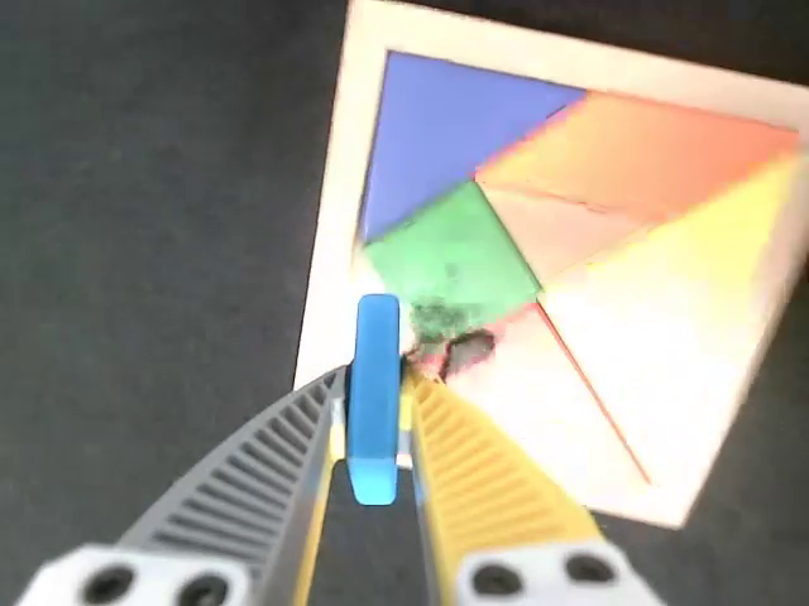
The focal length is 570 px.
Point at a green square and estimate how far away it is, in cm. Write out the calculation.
Pixel: (450, 261)
Edge pixels: (418, 212), (486, 322)
Size in the image = √((486 − 418)² + (322 − 212)²) = 129 px
Actual size ≈ 3.5 cm
Depth = focal length × actual size ÷ size in the image = 570 × 3.5 ÷ 129 = 15.5 cm
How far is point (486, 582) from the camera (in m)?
0.074
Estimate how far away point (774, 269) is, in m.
0.144
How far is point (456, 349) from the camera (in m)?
0.158
